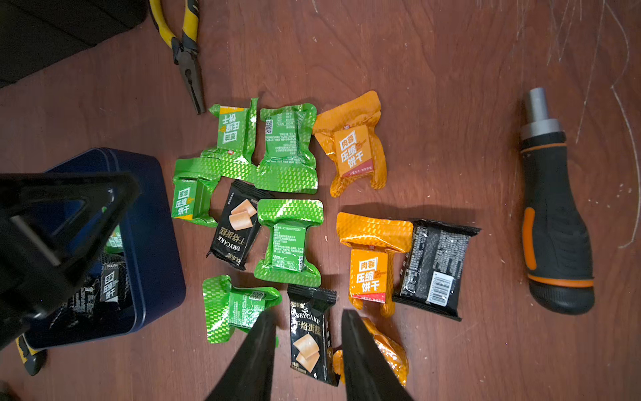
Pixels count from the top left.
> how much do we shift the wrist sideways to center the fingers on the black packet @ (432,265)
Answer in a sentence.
With respect to the gripper tips, the lateral displacement of the black packet @ (432,265) is 10 centimetres right.
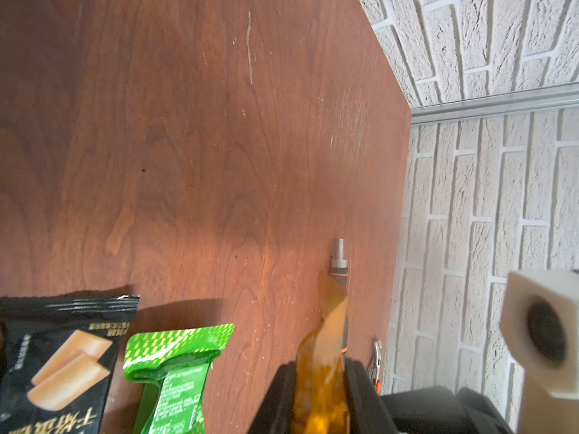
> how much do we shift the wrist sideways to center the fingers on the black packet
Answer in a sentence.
With respect to the gripper tips, the lateral displacement of the black packet is 13 centimetres left.
